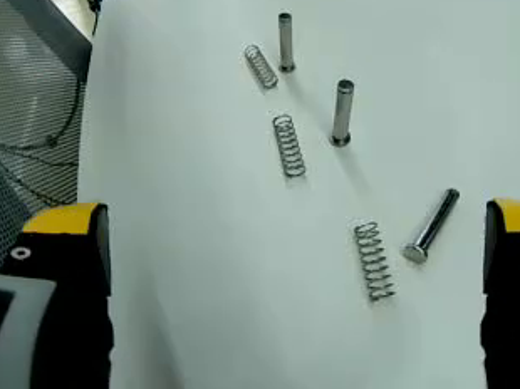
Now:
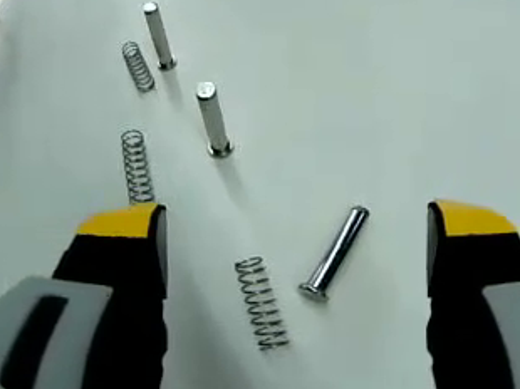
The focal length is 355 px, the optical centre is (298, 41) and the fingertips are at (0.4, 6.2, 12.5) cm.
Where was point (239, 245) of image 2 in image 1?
[356, 214]
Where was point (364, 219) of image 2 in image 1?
[455, 200]
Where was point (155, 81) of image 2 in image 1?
[277, 80]
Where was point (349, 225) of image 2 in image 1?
[444, 203]
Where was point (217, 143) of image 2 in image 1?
[339, 134]
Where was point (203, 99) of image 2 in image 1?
[342, 93]
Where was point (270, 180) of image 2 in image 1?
[381, 165]
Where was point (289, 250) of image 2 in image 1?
[396, 220]
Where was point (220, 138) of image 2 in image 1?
[343, 130]
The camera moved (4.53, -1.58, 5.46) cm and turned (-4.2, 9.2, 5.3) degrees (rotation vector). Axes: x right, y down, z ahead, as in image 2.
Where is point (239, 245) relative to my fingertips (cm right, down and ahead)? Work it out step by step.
Match in image 1: (356, 214)
Lens distortion: too large to triangulate
Estimated depth ≈ 17.1 cm
Right of the camera ≈ -3.3 cm
Down from the camera ≈ 11.3 cm
From the fingertips = (right, down, depth) − fingertips = (-3.3, 11.3, 17.1) − (0.4, 6.2, 12.5) = (-3.7, 5.1, 4.6) cm
Would closing now pinch that exact spot? no
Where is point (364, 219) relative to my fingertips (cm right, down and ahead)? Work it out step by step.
Match in image 1: (455, 200)
Lens distortion: noticeable, but triangulation still works here
Without the rotation = (455, 200) rotated by (4.2, -9.2, -5.3) degrees = (399, 151)
Parallax in y = 151 − 219 = -68 px
Pixels from centre = 151 − 41 = 110 px
Depth = (focal length × move down − pixels from centre × move ahead) ÷ parallax = (355 × (-1.58) − 110 × 5.46) ÷ (-68) = (-560.9 − 600.6) ÷ (-68) = -1161.5 ÷ (-68) = 17.1 cm
Right of the camera ≈ 3.6 cm
Down from the camera ≈ 9.6 cm
From the fingertips = (right, down, depth) − fingertips = (3.6, 9.6, 17.1) − (0.4, 6.2, 12.5) = (3.2, 3.4, 4.6) cm
Would closing now pinch that exact spot? no
